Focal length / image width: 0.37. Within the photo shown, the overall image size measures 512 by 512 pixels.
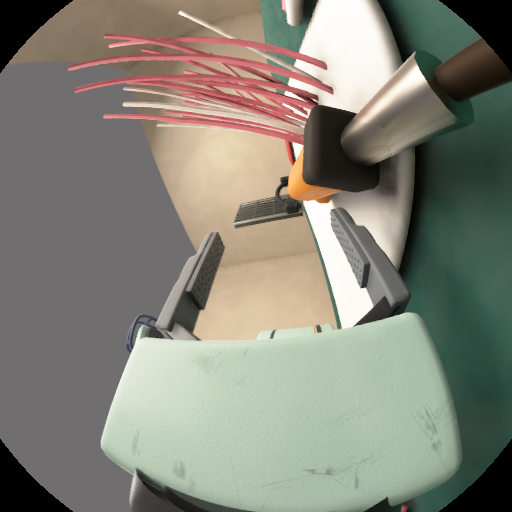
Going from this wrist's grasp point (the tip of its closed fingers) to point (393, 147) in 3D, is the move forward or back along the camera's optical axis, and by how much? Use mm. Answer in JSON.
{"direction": "back", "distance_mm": 81}

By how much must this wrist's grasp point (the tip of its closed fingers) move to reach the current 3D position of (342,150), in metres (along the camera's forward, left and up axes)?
(-0.050, -0.033, 0.037)

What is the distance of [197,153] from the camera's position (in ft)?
7.542

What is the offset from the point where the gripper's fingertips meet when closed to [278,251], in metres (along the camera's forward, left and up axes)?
(3.080, -0.370, 0.057)

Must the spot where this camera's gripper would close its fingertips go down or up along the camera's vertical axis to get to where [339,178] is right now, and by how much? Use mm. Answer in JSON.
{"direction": "up", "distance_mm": 22}

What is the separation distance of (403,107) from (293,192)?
179mm

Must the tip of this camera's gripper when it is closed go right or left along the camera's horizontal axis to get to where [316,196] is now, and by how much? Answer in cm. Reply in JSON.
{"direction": "right", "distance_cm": 4.8}

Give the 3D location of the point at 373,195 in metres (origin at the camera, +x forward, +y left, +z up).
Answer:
(0.123, -0.092, 0.047)

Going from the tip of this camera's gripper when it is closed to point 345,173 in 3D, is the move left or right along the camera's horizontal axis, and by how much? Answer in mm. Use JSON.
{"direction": "right", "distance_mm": 34}

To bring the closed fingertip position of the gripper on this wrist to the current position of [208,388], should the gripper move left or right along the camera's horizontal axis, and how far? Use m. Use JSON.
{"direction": "left", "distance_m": 0.024}

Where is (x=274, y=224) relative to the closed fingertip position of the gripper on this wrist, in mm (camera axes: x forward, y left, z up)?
(2775, -274, 470)

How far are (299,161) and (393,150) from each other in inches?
3.81

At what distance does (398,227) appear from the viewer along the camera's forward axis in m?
0.099

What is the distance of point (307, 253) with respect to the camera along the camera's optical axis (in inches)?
125.53

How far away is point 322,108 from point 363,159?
38 millimetres

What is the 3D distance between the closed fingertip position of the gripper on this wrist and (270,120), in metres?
0.104

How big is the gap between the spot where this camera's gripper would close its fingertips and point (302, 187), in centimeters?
5.5

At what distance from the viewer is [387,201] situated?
0.338 feet

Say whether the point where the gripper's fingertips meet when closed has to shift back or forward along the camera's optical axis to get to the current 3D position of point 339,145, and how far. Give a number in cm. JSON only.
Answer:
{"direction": "back", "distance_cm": 5.0}

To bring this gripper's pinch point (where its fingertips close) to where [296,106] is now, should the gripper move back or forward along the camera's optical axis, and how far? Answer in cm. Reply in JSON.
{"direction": "forward", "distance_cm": 11.1}
